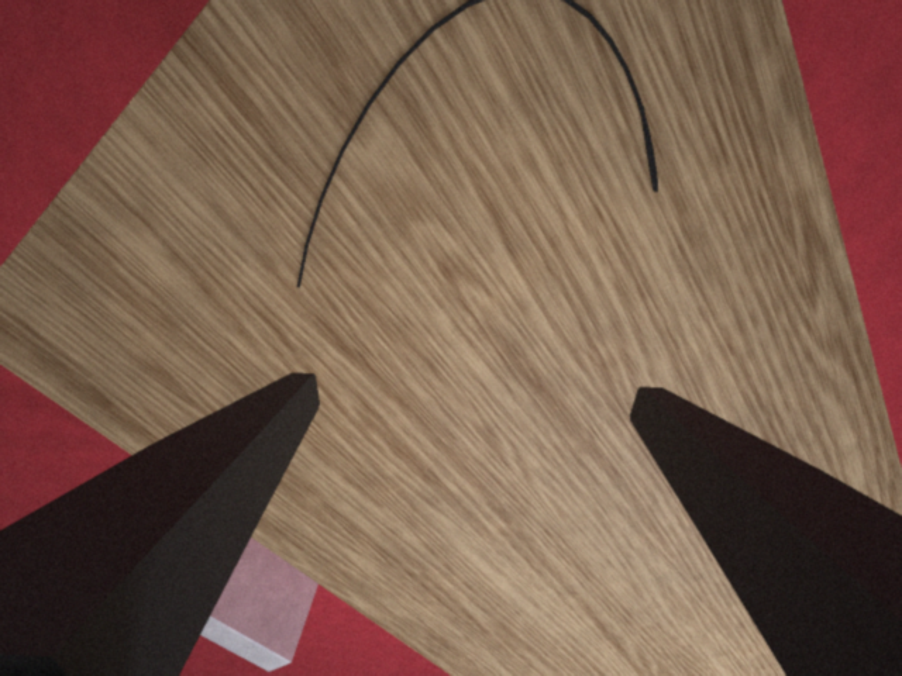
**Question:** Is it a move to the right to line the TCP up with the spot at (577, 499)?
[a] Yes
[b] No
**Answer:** a

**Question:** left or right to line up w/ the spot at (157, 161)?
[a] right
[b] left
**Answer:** b

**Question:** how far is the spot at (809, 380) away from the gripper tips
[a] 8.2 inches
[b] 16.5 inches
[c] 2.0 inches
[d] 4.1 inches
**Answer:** b

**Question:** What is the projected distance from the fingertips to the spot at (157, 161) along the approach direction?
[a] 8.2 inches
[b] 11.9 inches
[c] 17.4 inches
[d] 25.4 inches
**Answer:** a

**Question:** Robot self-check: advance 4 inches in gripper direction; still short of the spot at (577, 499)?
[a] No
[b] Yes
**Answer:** b

